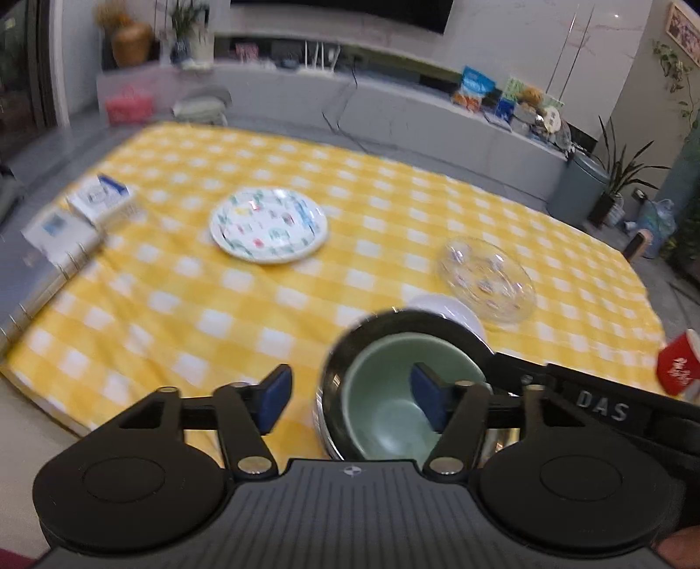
Camera-to-white patterned plate range? Don't guess: give "can't see it" if it isn't shown.
Its depth is about 39.9 centimeters.
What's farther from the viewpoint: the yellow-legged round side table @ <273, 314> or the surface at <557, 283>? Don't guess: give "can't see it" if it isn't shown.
can't see it
depth from camera for the dark steel bowl @ <337, 372>
Don't guess: give "can't see it" if it isn't shown.
Maybe 18.9 centimeters.
Point to the green bowl, then give the depth in cm. Don't guess: give "can't see it" if it isn't shown.
<385, 394>, 21.1 centimeters
